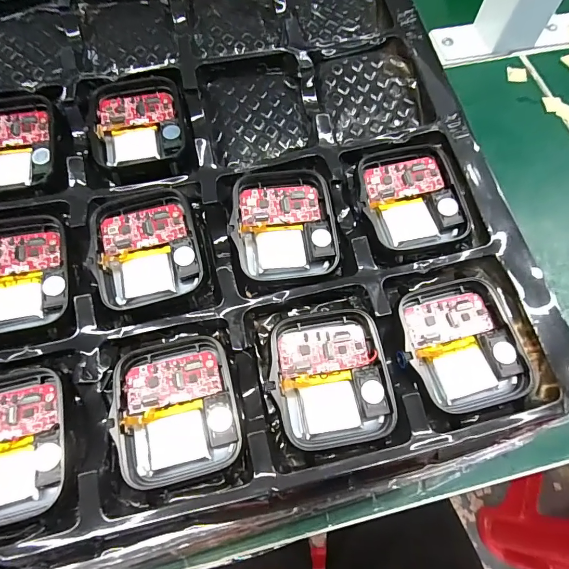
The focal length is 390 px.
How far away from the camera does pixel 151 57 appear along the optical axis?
0.180 m

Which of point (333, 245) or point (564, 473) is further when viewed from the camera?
point (564, 473)

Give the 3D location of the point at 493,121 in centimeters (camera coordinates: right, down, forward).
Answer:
(16.4, -12.8, 31.0)

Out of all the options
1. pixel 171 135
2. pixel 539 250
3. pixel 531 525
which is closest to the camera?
pixel 171 135

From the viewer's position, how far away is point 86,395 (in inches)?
5.03

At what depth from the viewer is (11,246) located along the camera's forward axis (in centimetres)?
14.5

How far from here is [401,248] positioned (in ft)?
0.482

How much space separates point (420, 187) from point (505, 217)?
0.106 ft

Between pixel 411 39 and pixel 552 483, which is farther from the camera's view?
pixel 552 483

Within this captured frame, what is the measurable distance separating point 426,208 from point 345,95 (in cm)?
6.5

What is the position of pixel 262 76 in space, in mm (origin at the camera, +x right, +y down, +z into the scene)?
(-10, -95, 180)

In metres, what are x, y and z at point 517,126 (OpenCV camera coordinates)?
(0.182, -0.124, 0.308)

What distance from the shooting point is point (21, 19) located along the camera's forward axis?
7.40 inches

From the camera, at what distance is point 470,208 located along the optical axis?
0.484 ft

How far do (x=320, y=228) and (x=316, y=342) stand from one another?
43 mm

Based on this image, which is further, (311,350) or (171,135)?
(171,135)

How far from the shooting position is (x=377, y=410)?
0.127 m

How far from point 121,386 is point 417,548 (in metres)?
0.368

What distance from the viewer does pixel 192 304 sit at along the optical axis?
139 mm

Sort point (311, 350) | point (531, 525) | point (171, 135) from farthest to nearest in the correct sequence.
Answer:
point (531, 525) > point (171, 135) > point (311, 350)

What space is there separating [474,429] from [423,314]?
0.130ft

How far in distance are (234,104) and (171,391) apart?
123mm

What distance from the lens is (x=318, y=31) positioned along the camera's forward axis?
0.616 feet
